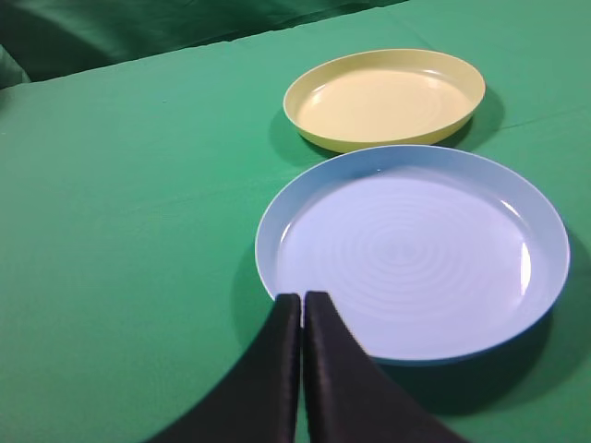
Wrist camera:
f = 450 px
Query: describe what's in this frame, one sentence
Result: A pale lavender-white plate and a smaller yellow plate sit on a green surface, with dark gripper fingers at the bottom edge.
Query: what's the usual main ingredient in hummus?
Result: Chickpeas
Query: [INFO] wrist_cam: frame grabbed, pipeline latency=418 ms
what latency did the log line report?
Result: 418 ms
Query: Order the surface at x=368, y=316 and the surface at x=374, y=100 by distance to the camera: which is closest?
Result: surface at x=368, y=316
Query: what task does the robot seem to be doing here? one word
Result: Grasping
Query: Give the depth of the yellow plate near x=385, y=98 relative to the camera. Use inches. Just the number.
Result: 19.3
